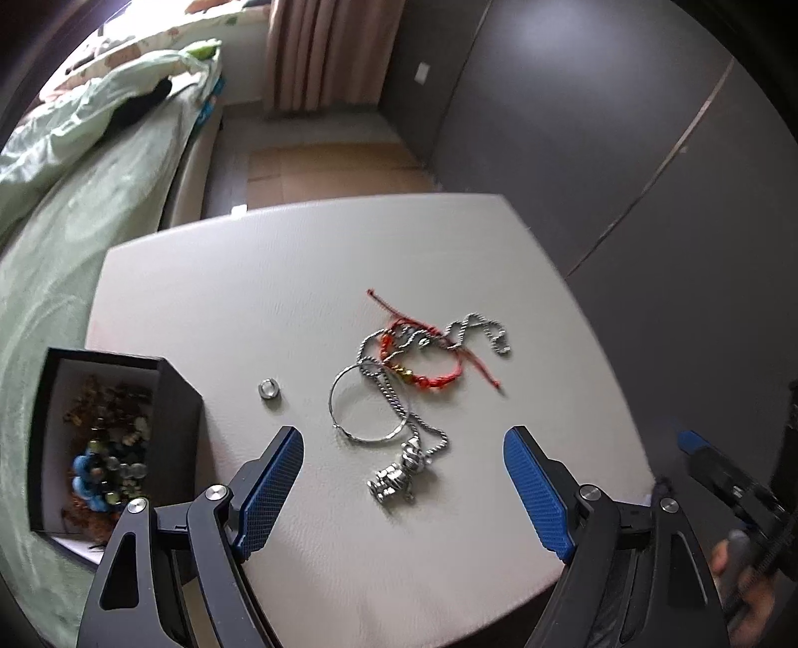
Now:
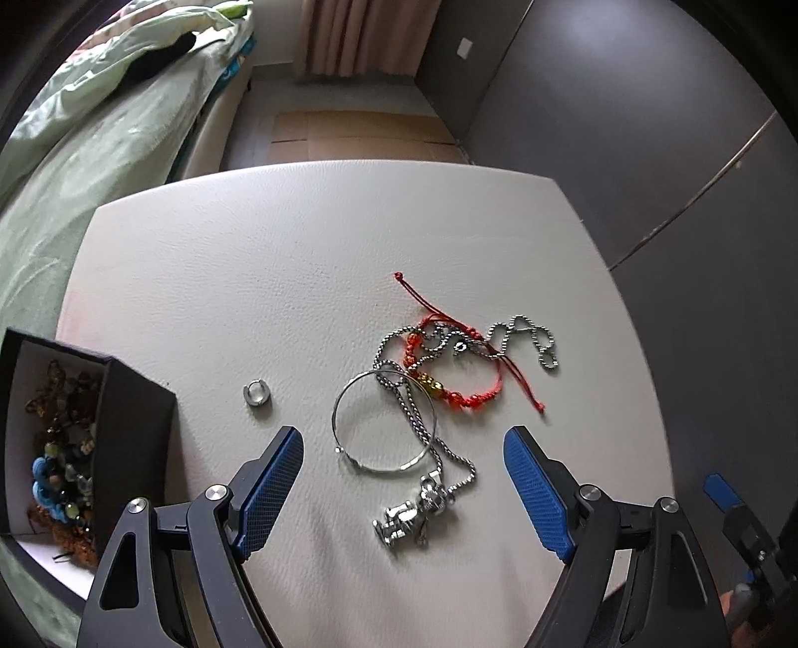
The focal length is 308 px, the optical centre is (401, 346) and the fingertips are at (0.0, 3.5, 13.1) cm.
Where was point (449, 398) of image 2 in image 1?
[418, 381]
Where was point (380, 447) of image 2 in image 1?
[367, 422]
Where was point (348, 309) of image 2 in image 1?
[334, 320]
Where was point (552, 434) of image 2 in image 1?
[511, 406]
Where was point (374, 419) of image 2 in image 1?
[361, 401]
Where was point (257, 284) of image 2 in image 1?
[256, 306]
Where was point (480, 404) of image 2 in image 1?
[444, 384]
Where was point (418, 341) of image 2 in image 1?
[390, 340]
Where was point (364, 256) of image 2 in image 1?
[343, 278]
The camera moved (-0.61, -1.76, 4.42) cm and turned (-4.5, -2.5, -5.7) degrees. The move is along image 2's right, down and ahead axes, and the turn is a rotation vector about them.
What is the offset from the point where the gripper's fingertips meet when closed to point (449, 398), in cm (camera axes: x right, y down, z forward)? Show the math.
Match in image 1: (418, 381)
Lens distortion: small
With the camera's turn undone = (418, 381) rotated by (4.5, 2.5, 5.7) degrees = (429, 359)
Shift in y = 359 − 398 = -39 px
Pixels from centre = 359 − 346 = 13 px
Depth = (focal length × move down − pixels from centre × move ahead) ÷ shift = (308 × (-1.76) − 13 × 4.42) ÷ (-39) = (-542.08 − 57.46) ÷ (-39) = -599.54 ÷ (-39) = 15.4 cm
Right of the camera = (x − centre x) × depth ÷ focal length = (449 − 401) × 15.4 ÷ 308 = 2.4 cm
Down from the camera = (y − centre y) × depth ÷ focal length = (398 − 346) × 15.4 ÷ 308 = 2.6 cm
Offset = (right, down, depth) − fingertips = (2.4, 2.6, 15.4) − (0.0, 3.5, 13.1) = (2.4, -0.9, 2.3) cm
Between the fingers? no
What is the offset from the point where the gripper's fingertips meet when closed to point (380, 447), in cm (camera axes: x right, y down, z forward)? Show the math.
Match in image 1: (367, 422)
Lens distortion: small
With the camera's turn undone = (367, 422) rotated by (4.5, 2.5, 5.7) degrees = (375, 394)
Shift in y = 394 − 447 = -53 px
Pixels from centre = 394 − 346 = 48 px
Depth = (focal length × move down − pixels from centre × move ahead) ÷ shift = (308 × (-1.76) − 48 × 4.42) ÷ (-53) = (-542.08 − 212.16) ÷ (-53) = -754.24 ÷ (-53) = 14.2 cm
Right of the camera = (x − centre x) × depth ÷ focal length = (380 − 401) × 14.2 ÷ 308 = -1.0 cm
Down from the camera = (y − centre y) × depth ÷ focal length = (447 − 346) × 14.2 ÷ 308 = 4.7 cm
Offset = (right, down, depth) − fingertips = (-1.0, 4.7, 14.2) − (0.0, 3.5, 13.1) = (-1.0, 1.2, 1.1) cm
Between the fingers? maybe
